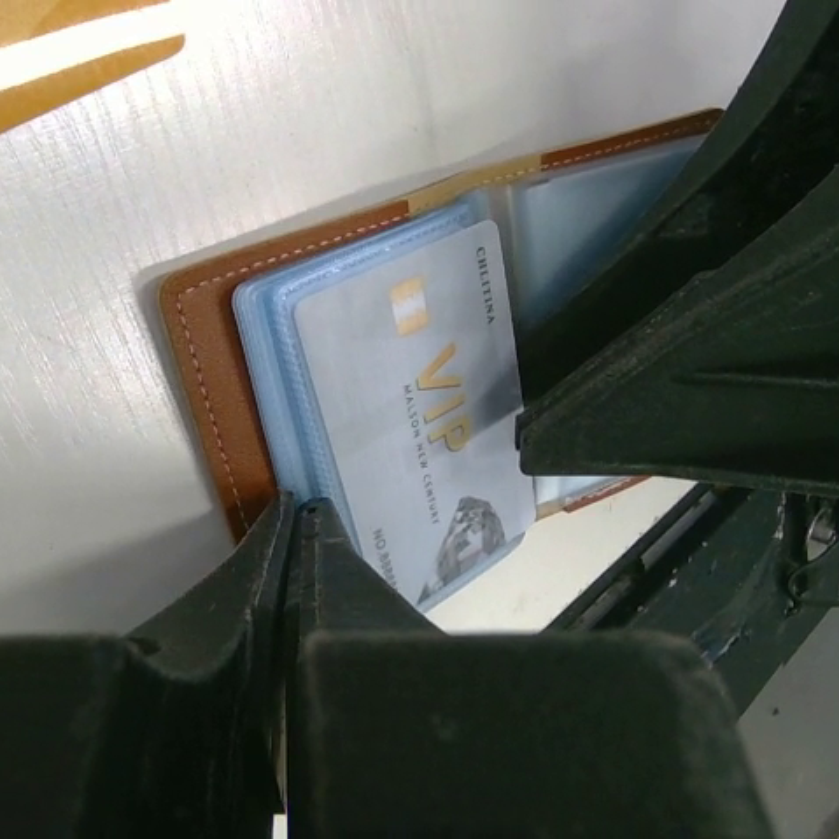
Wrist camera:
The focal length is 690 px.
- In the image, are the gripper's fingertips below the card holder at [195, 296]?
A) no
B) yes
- B) yes
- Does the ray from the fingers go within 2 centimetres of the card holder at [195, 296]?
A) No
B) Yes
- A) No
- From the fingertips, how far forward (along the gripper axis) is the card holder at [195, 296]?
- 0.021 metres.
